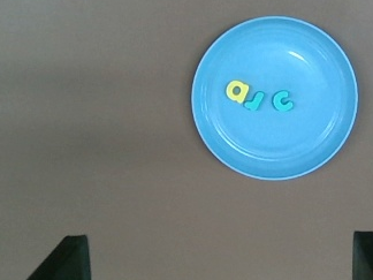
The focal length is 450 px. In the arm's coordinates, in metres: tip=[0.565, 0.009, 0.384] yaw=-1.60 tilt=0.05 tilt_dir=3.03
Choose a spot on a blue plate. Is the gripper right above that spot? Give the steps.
Blue plate: pixel (306, 128)
Spot straight below the gripper: (245, 82)
Gap right in the picture ≈ 0.075 m
Gap up in the picture ≈ -0.060 m
Picture right, in the arm's axes = (cos(yaw), sin(yaw)) = (cos(-1.60), sin(-1.60)) = (-0.029, -1.000)
Picture up, in the arm's axes = (-sin(yaw), cos(yaw)) = (1.000, -0.029)
Move = gap right × picture right + gap up × picture up = 0.075 × (-0.029, -1.000) + (-0.060) × (1.000, -0.029) = (-0.062, -0.073) m
Target = tip + move = (0.565, 0.009) + (-0.062, -0.073) = (0.503, -0.064) m
Length of the move = √((-0.062)² + (-0.073)²) = 0.096 m
Lined up (within 0.02 m)? 0.096 ≥ 0.02, so no
